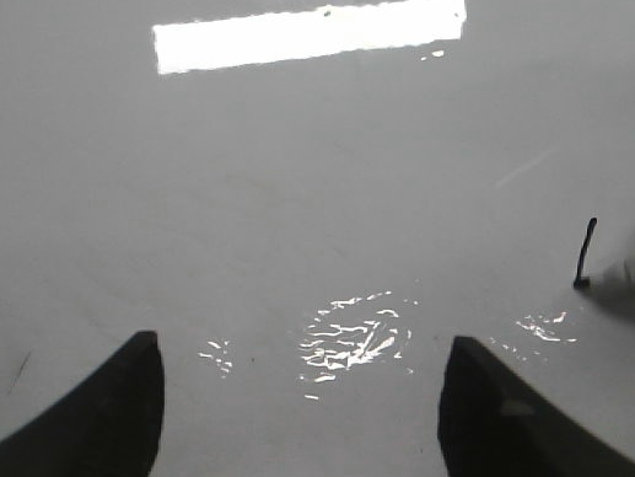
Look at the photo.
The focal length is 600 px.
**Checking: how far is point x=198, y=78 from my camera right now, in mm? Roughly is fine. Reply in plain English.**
The camera is 274mm from point x=198, y=78.

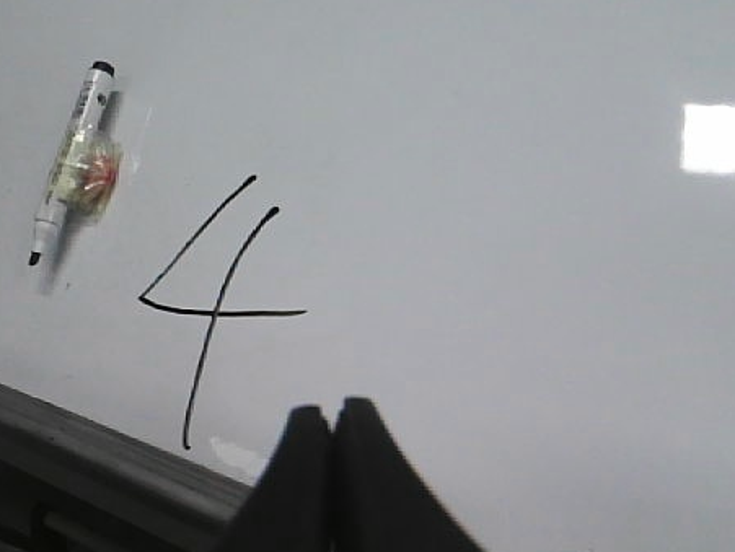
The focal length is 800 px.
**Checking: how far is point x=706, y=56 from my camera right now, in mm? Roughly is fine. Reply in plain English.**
The camera is 339mm from point x=706, y=56.

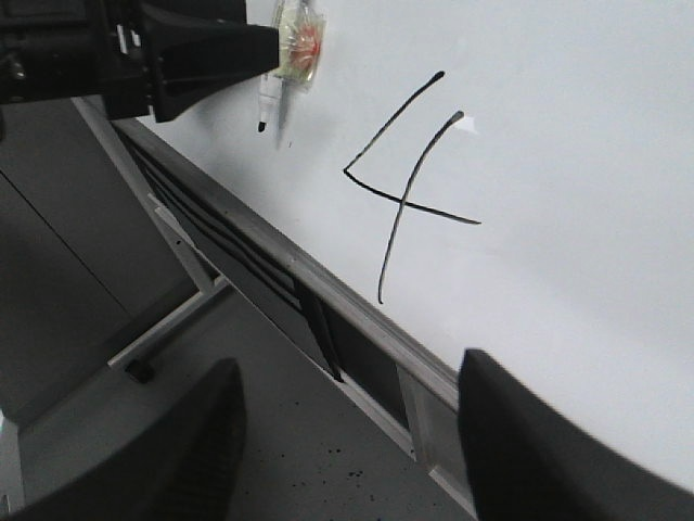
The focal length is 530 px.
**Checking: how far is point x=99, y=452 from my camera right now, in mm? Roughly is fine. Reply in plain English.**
The camera is 1302mm from point x=99, y=452.

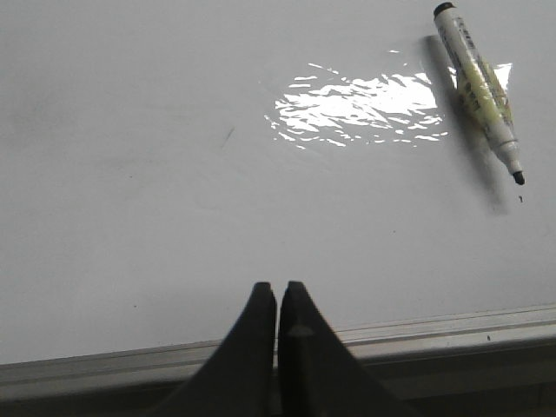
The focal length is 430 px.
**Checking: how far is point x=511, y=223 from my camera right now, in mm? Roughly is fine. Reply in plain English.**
The camera is 257mm from point x=511, y=223.

